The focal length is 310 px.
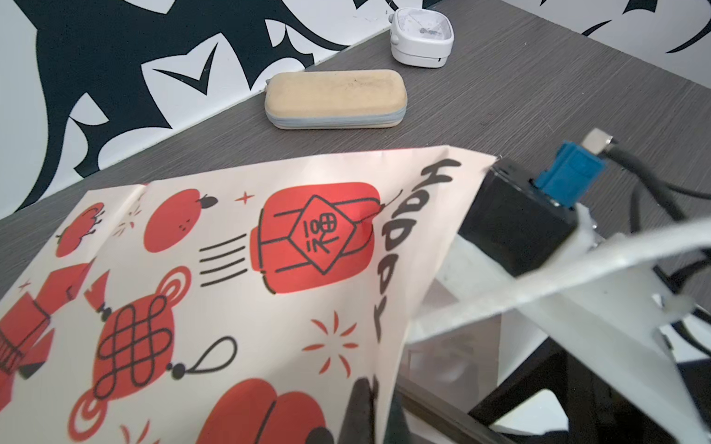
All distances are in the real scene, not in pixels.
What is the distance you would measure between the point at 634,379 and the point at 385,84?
1.178 ft

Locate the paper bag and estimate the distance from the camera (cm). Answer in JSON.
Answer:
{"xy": [204, 294], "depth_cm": 15.5}

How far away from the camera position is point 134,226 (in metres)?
0.209

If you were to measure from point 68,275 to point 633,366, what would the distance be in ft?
0.952

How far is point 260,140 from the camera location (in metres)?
0.405

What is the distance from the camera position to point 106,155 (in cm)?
41.5

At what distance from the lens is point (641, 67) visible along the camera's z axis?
450 mm

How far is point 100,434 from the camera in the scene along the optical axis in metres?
0.140

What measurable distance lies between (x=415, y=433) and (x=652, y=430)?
106mm

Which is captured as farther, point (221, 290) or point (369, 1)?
point (369, 1)

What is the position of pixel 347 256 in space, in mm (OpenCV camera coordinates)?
(-3, 14, 135)

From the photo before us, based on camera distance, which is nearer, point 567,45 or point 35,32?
point 35,32

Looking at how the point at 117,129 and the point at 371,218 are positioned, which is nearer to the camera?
the point at 371,218

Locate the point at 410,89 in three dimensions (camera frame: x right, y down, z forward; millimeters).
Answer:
(81, -180, 448)

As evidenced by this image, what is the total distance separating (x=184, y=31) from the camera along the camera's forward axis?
0.393 meters

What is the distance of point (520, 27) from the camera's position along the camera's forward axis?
52.6 centimetres

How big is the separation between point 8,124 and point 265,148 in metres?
0.256

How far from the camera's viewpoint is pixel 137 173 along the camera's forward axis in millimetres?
379
